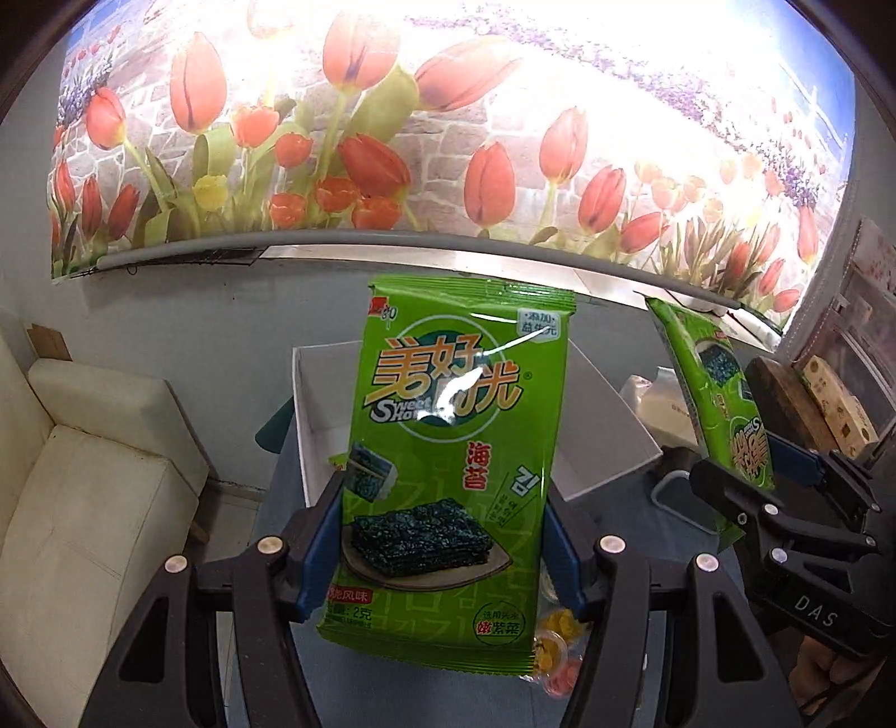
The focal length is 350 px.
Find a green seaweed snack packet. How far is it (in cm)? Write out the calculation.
Position in the image: (460, 448)
Edges: (348, 456), (548, 486)
Span in pixels = sqrt((548 - 348)^2 + (486 - 456)^2) = 202 px
True span: about 6.3 cm
Depth = focal length * true span / span in pixels = 350 * 6.3 / 202 = 10.9 cm
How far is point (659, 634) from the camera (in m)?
0.23
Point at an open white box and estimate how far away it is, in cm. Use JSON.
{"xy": [594, 432], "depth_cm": 34.5}
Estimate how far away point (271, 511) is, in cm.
29.9
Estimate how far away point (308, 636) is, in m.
0.22
